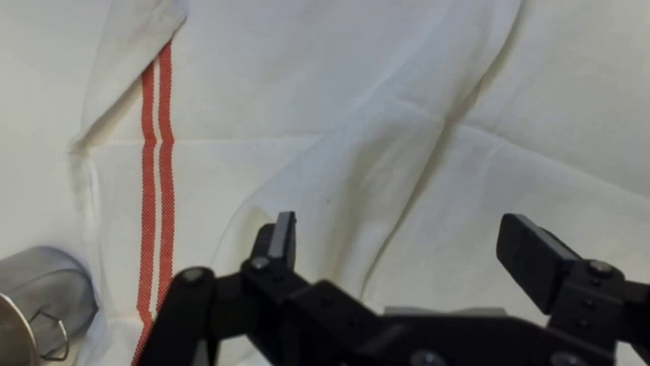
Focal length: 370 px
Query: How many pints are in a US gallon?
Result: There are 8 pints in a US gallon.
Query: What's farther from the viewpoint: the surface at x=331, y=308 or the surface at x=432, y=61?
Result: The farther one is the surface at x=432, y=61.
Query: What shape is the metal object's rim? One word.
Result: Round
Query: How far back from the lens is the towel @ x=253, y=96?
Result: That's 267 millimeters.
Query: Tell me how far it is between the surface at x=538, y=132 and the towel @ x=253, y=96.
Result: 194 millimeters
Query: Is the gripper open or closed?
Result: The gripper is open.
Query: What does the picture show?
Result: A black robot gripper is above a wrinkled white cloth with red stripes, with a shiny metal object at the lower left.
